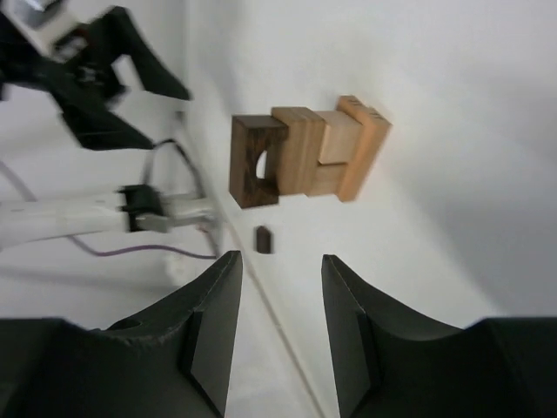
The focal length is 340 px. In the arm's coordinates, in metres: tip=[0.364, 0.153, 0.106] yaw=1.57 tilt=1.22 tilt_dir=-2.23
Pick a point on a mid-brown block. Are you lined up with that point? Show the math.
Mid-brown block: pixel (258, 134)
Spot straight below the gripper: (469, 227)
Error right in the picture ~ -0.084 m
Error up in the picture ~ 0.052 m
Picture right, in the arm's axes = (cos(yaw), sin(yaw)) = (cos(1.57), sin(1.57)) = (0.001, 1.000)
Picture up, in the arm's axes = (-sin(yaw), cos(yaw)) = (-1.000, 0.001)
Move = error right * picture right + error up * picture up = -0.084 * (0.001, 1.000) + 0.052 * (-1.000, 0.001) = (-0.052, -0.084) m
New position = tip + move = (0.364, 0.153) + (-0.052, -0.084) = (0.312, 0.069) m
Length of the move = sqrt((-0.052)**2 + (-0.084)**2) = 0.099 m
Lined up (within 0.02 m)? 0.099 >= 0.02, so no
